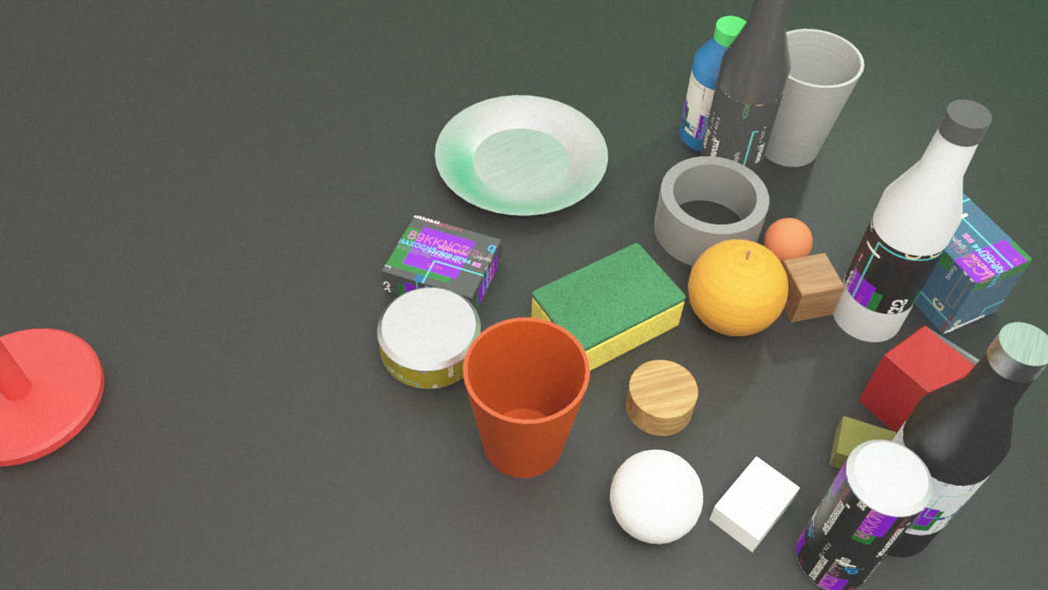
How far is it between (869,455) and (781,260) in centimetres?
28.5

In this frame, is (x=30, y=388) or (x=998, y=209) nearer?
(x=30, y=388)

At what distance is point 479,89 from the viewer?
1008mm

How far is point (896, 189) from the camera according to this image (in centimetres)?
71.2

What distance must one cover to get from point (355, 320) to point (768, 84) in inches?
16.17

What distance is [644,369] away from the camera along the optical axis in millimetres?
756

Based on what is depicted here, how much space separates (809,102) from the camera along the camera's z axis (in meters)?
0.87

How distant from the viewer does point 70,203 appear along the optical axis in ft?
2.93

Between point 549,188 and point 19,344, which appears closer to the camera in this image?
point 19,344

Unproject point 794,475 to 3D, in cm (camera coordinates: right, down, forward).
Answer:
(21.1, 14.1, 73.2)

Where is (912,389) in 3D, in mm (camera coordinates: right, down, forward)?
(296, 72, 716)

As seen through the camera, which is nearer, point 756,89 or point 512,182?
point 756,89

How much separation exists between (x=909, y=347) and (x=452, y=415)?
0.36 m

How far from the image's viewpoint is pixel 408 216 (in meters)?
0.89

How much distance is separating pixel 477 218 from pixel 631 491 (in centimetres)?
33.7

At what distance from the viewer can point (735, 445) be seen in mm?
748

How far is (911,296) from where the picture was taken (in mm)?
765
